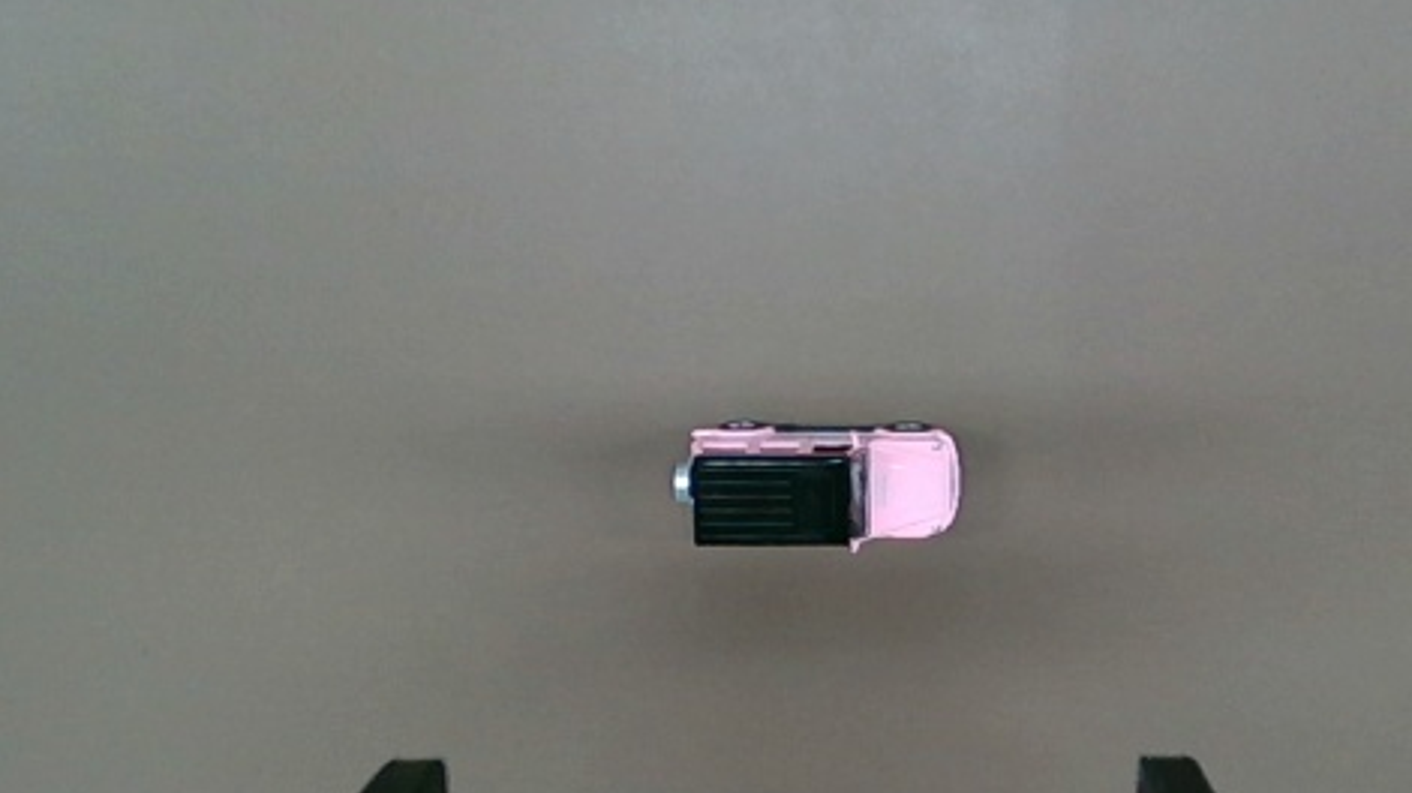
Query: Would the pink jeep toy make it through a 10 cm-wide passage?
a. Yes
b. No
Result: a
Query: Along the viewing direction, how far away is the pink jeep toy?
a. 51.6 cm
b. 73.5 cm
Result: a
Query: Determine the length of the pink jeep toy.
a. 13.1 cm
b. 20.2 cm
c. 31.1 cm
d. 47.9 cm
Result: a
